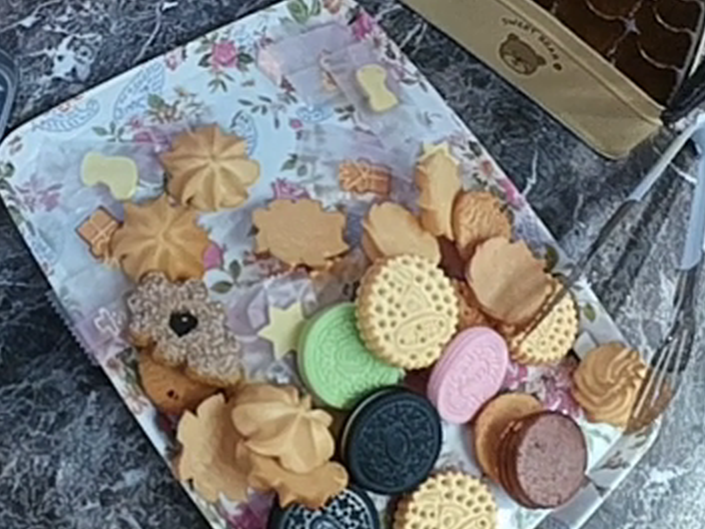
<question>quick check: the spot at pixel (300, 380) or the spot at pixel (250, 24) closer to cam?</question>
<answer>The spot at pixel (300, 380)</answer>
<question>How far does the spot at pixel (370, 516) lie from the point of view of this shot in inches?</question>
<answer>10.4 inches</answer>
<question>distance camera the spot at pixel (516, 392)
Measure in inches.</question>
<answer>12.6 inches</answer>
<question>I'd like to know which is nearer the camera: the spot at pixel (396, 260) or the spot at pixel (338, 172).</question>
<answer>The spot at pixel (396, 260)</answer>
